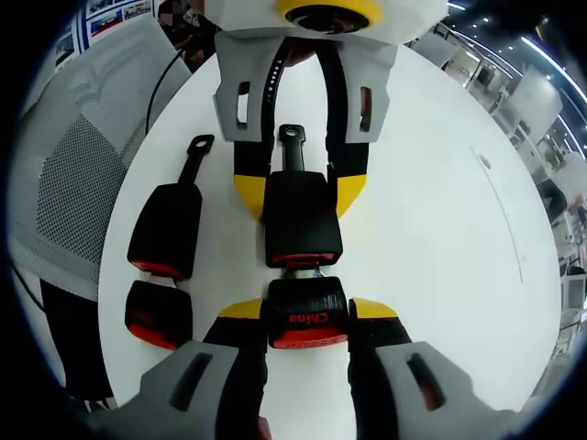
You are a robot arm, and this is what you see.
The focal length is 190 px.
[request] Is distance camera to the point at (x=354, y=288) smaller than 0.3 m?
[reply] Yep.
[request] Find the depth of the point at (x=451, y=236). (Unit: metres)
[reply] Its depth is about 0.168 m.
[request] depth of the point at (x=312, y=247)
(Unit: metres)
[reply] That's 0.118 m.
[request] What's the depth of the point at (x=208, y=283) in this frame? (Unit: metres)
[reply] Approximately 0.130 m.
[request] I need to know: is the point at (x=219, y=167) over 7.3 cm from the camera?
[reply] Yep.
